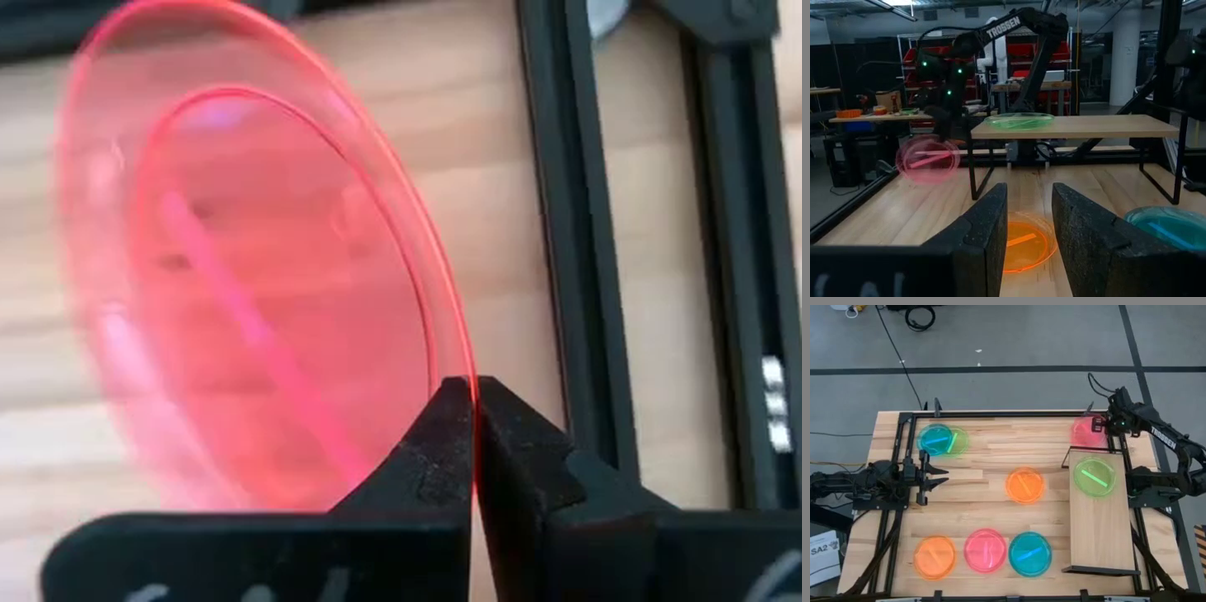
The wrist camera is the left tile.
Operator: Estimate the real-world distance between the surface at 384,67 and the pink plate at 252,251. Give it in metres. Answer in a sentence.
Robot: The actual distance between the surface at 384,67 and the pink plate at 252,251 is close to 0.085m.
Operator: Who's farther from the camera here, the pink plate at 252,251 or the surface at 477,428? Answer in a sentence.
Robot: Seen from the camera, of the pink plate at 252,251 and the surface at 477,428 the further one is the pink plate at 252,251.
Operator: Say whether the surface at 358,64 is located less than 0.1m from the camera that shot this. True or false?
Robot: False
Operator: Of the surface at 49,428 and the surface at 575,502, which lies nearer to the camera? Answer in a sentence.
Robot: Between the surface at 49,428 and the surface at 575,502, the lens is nearest to the surface at 575,502.
